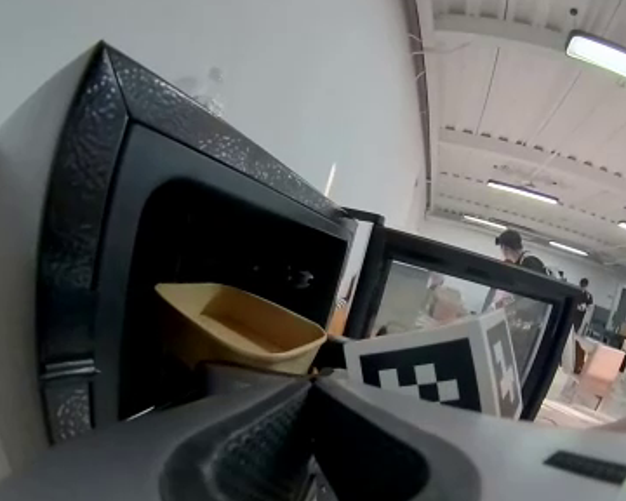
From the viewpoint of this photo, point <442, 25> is 149.4 centimetres away.
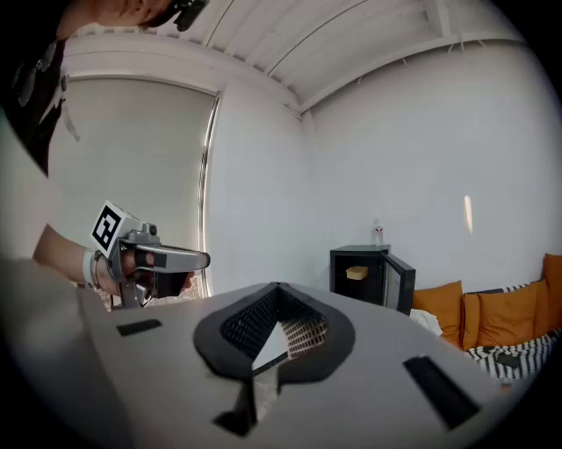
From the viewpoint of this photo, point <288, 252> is 109.9 centimetres away.
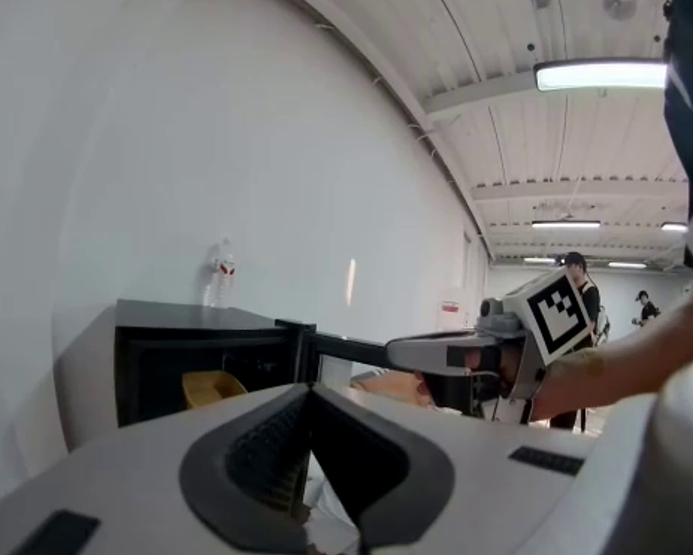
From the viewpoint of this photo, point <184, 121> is 52.4 centimetres away.
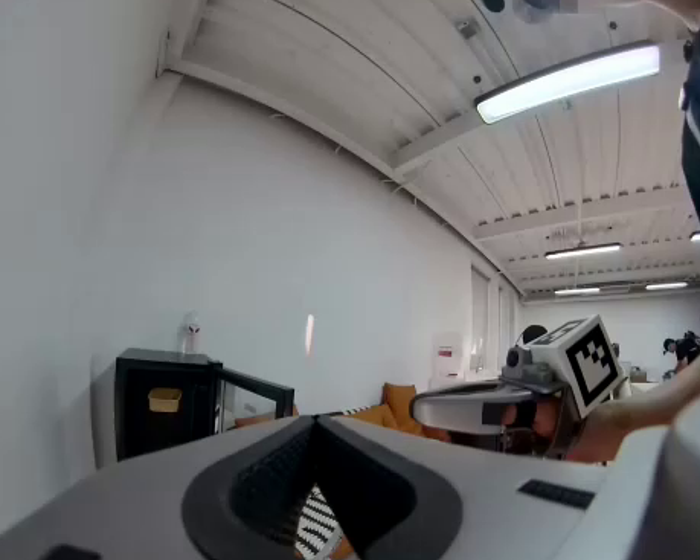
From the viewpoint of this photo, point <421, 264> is 250.3 centimetres away.
